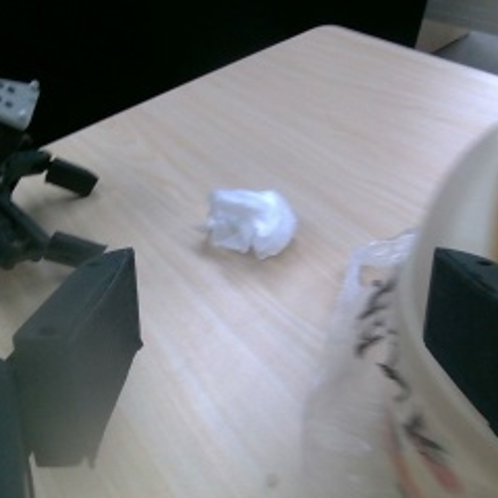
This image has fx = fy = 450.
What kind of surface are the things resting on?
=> A light wood-grain tabletop
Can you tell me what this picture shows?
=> A crumpled white wad sits on a light wooden table, with a pale round container and clear plastic at the right, a black stand-like object at the left, and dark gripper jaws on both sides.
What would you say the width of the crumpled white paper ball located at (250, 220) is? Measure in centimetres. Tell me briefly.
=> Looks like 4.2cm.
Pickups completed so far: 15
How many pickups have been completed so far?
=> 15 pickups
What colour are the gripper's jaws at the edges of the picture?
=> Black or dark grey
